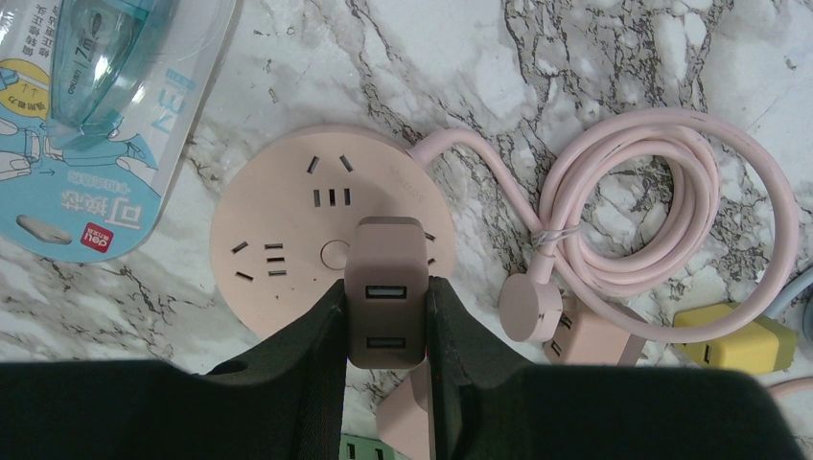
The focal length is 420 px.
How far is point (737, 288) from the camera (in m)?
0.265
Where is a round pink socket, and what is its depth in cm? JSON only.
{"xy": [279, 241], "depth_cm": 18.0}
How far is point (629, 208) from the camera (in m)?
0.233
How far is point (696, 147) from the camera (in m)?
0.206
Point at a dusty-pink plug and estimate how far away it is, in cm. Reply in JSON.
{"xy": [386, 288], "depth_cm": 12.6}
